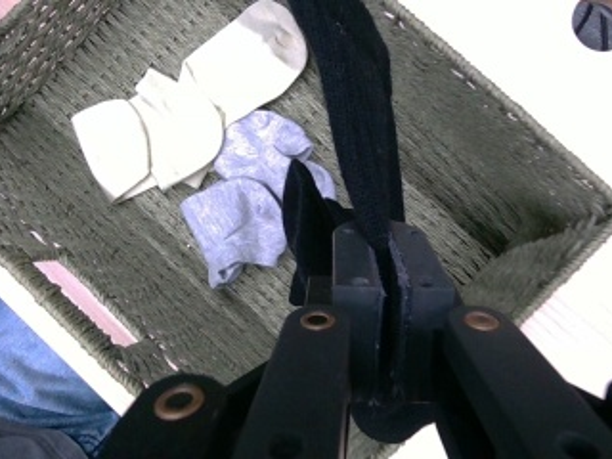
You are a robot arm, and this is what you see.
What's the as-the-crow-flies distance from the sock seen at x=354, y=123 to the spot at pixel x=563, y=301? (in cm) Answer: Straight line: 31.1cm.
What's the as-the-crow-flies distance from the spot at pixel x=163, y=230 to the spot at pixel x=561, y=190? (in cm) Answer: Straight line: 29.6cm.
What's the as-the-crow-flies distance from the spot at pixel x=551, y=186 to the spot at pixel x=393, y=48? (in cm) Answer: Straight line: 12.9cm.
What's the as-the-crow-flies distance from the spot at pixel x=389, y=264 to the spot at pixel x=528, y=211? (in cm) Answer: Straight line: 24.6cm.
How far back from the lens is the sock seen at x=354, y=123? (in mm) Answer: 92mm, roughly.
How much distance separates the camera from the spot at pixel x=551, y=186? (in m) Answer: 0.239m.
